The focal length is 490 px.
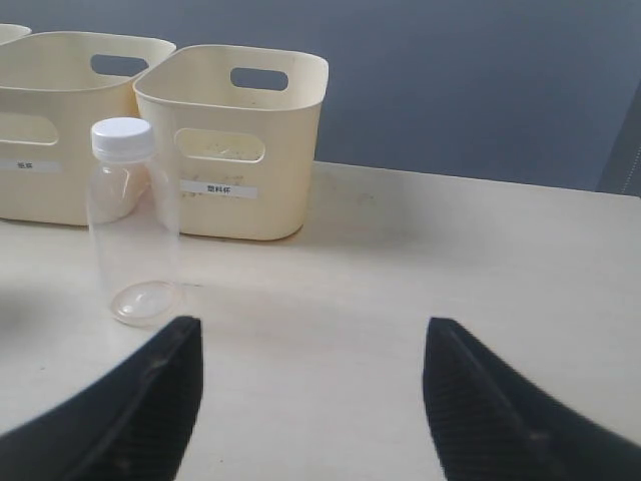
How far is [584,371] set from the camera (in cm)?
37.7

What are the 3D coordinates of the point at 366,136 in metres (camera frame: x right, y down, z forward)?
(0.093, -0.163, 0.974)

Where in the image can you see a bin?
(236, 136)

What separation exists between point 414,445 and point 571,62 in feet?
2.536

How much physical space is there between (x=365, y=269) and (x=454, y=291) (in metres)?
0.084

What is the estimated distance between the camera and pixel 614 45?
828 mm

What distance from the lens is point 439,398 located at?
0.355ft

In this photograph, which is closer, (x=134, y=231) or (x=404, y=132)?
(x=134, y=231)

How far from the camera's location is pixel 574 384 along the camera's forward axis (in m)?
0.366

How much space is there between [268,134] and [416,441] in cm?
26.5

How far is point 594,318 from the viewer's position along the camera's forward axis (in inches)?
17.02

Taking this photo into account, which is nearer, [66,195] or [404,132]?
[66,195]

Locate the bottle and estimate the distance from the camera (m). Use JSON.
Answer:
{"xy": [129, 220], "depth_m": 0.338}

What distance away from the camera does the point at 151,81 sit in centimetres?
49.5

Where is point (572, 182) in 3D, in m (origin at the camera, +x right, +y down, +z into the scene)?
(0.482, -0.070, 0.946)

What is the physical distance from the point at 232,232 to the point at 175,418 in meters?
0.397

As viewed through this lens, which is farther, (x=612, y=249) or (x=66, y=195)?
(x=612, y=249)

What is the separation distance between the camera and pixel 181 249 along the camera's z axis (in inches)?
18.91

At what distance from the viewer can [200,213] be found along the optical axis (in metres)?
0.481
